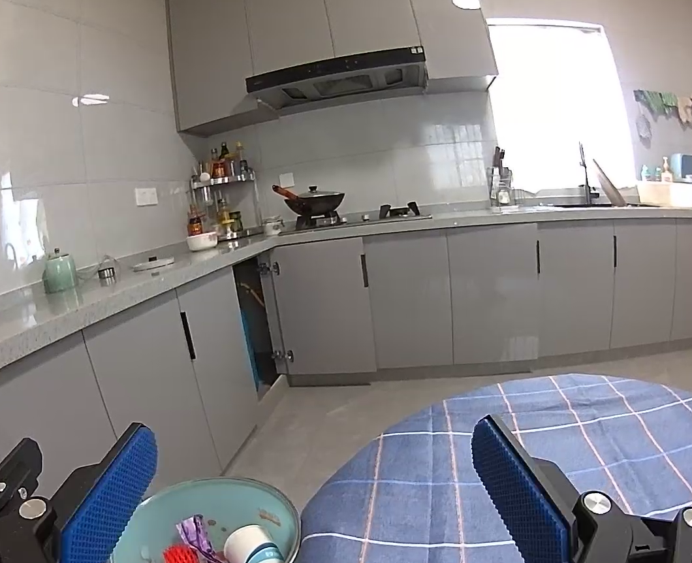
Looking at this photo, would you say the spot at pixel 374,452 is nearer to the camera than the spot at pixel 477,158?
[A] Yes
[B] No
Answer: A
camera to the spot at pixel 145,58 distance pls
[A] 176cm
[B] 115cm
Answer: A
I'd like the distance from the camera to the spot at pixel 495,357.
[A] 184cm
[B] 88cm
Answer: A
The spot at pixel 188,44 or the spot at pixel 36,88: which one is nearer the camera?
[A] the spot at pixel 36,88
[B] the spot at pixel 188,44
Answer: A
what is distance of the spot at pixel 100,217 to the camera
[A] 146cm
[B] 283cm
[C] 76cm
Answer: A
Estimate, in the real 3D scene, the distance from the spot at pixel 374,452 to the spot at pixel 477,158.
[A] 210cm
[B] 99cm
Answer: A
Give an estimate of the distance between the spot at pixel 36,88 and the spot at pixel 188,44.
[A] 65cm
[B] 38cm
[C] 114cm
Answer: C
